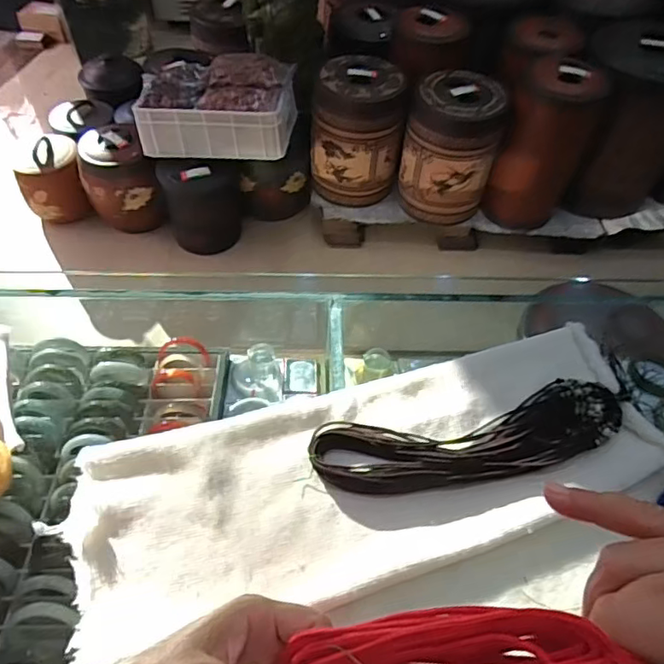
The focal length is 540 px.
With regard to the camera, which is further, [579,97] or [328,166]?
[328,166]

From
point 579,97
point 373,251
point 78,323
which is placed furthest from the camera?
point 373,251

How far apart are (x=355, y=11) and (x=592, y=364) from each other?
1770 millimetres

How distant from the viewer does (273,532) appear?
497 mm

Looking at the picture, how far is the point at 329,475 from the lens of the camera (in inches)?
20.31

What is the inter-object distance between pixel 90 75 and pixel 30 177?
20.29 inches

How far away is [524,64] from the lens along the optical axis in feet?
5.054

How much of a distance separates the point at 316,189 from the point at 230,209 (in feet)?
1.027

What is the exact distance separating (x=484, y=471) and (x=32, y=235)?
2.368 metres

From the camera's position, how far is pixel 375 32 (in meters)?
1.901

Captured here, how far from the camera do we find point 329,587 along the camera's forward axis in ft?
1.528

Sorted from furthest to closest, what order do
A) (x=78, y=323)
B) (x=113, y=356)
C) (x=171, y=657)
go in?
(x=78, y=323) > (x=113, y=356) > (x=171, y=657)

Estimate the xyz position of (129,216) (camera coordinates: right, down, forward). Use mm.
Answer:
(-697, -398, 1859)

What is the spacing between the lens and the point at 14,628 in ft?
1.715

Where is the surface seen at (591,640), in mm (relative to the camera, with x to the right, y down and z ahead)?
(82, 98, 172)

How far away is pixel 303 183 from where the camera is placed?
1900 millimetres

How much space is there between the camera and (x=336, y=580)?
0.469m

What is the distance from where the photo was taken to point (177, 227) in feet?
6.230

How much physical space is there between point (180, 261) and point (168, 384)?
1.316 m

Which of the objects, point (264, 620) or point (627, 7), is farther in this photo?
point (627, 7)

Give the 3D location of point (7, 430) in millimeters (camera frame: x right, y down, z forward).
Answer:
(-331, 101, 552)

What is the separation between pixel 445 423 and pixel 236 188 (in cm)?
148.6

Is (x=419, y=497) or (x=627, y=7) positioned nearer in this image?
(x=419, y=497)
